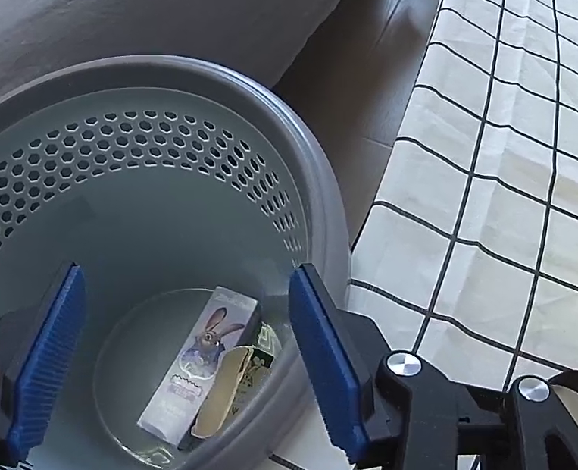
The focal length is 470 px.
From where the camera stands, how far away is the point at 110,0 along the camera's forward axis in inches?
13.20

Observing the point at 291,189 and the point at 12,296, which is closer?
the point at 291,189

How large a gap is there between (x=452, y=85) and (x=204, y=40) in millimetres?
290

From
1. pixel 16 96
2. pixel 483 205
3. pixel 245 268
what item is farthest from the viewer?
pixel 245 268

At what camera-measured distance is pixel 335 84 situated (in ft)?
3.046

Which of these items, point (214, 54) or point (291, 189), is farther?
point (214, 54)

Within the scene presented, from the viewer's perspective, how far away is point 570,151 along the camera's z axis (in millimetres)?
226

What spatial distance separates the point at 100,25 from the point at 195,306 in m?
0.270

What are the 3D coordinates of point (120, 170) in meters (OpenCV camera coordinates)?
(-0.123, -0.046, 0.323)

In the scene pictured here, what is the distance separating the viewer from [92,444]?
353 mm

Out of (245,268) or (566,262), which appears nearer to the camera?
(566,262)

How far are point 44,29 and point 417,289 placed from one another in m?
0.323

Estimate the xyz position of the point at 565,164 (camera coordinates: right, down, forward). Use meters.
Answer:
(0.154, -0.030, 0.221)

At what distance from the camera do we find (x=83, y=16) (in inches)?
12.66

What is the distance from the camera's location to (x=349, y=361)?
89mm

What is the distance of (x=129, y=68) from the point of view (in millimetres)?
255

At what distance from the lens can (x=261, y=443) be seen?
0.150 m

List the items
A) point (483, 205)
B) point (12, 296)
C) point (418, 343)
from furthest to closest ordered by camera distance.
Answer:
point (12, 296), point (483, 205), point (418, 343)

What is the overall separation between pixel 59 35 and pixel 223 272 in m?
0.246

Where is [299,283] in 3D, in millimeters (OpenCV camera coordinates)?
(3, 12, 117)

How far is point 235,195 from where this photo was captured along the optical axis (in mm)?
311

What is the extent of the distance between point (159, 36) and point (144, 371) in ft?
1.030

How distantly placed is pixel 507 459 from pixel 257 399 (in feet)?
0.314
